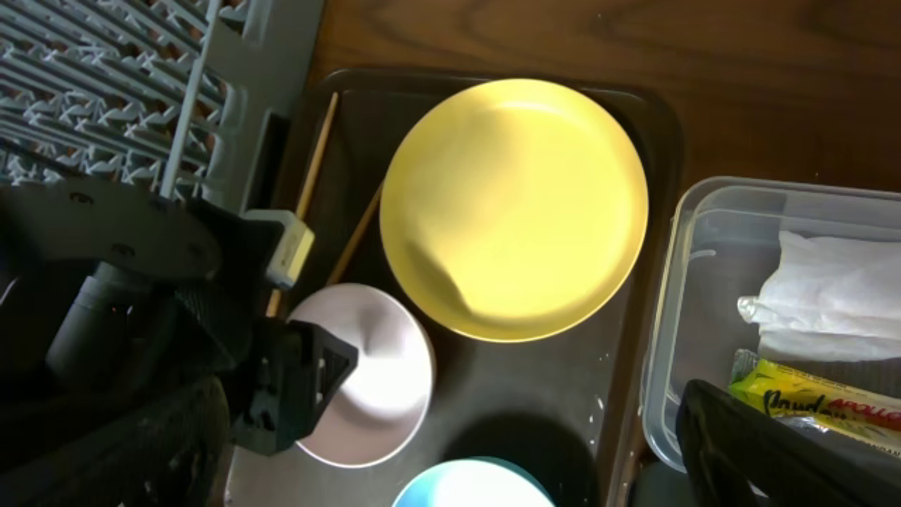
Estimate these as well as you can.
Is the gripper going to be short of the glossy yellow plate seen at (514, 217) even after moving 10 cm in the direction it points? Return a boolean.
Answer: True
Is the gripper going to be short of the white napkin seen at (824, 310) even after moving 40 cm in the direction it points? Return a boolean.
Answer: False
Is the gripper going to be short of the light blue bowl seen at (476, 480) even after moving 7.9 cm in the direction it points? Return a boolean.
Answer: True
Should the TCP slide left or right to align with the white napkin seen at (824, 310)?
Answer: Should be right.
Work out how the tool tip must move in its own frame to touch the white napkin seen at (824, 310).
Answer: The TCP reaches the white napkin seen at (824, 310) after a tool-frame translation of 21.0 cm to the right, 6.4 cm down and 14.6 cm forward.
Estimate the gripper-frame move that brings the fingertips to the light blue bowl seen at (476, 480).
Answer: In the end effector's own frame, reaching the light blue bowl seen at (476, 480) takes a move of 1.9 cm to the right, 19.3 cm down and 14.0 cm forward.
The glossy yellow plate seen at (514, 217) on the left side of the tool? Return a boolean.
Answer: False
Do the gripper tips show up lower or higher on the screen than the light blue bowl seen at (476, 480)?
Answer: In the camera image, the gripper tips appear higher than the light blue bowl seen at (476, 480).
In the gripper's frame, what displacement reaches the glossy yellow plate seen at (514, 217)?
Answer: Move 4.8 cm to the right, 4.5 cm down and 24.3 cm forward.
